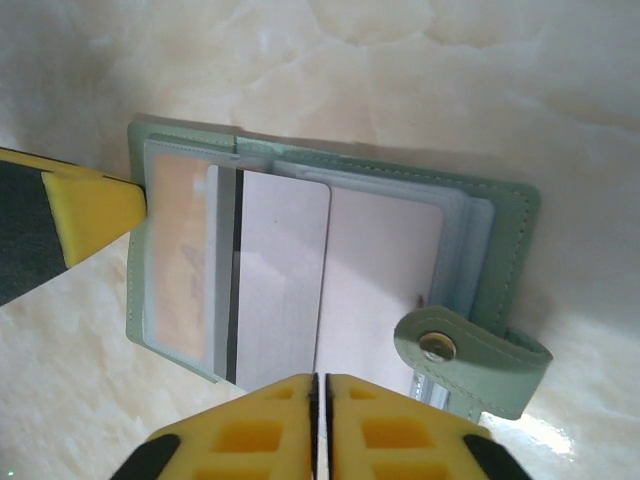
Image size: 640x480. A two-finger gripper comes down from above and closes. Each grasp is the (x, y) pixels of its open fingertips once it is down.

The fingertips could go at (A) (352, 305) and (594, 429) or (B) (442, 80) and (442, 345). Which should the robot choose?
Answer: A

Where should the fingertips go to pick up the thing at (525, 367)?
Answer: [[431, 395], [513, 287]]

